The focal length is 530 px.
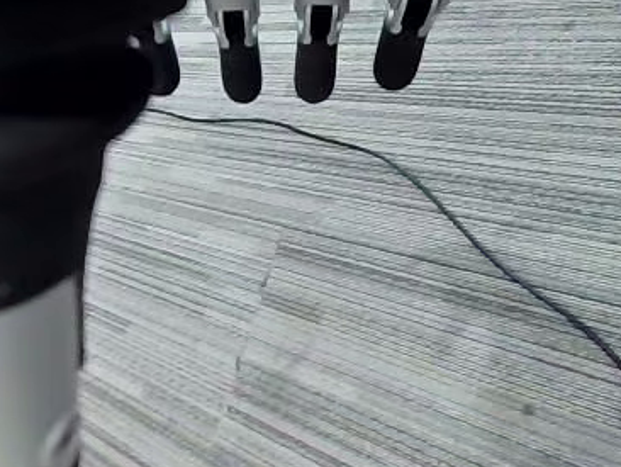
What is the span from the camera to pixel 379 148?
641mm

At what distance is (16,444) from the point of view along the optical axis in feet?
0.241

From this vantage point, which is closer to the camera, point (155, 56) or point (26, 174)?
point (26, 174)

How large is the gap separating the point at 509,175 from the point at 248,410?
0.392m

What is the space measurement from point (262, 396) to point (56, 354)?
57.8cm

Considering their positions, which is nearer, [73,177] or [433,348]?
[73,177]

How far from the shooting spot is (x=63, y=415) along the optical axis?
0.256 ft

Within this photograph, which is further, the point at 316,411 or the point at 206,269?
the point at 206,269

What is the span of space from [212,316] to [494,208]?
0.365 m

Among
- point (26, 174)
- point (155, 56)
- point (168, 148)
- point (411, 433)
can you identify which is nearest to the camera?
point (26, 174)

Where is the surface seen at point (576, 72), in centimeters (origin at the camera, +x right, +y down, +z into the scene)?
(28.1, -17.1, 55.7)

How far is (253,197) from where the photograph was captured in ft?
2.315

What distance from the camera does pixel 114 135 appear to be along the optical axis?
65mm

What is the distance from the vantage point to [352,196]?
2.096 ft

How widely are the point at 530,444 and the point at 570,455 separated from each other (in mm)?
33

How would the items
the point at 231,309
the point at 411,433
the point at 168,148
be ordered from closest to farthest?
1. the point at 411,433
2. the point at 231,309
3. the point at 168,148

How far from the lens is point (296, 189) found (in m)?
0.678

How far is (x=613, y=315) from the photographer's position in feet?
1.607

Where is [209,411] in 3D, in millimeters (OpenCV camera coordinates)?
(-121, 212, 652)

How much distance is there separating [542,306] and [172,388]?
1.463 ft

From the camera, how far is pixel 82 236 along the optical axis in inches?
2.77

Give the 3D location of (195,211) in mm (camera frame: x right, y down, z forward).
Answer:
(-162, -32, 744)

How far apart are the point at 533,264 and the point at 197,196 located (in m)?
0.448
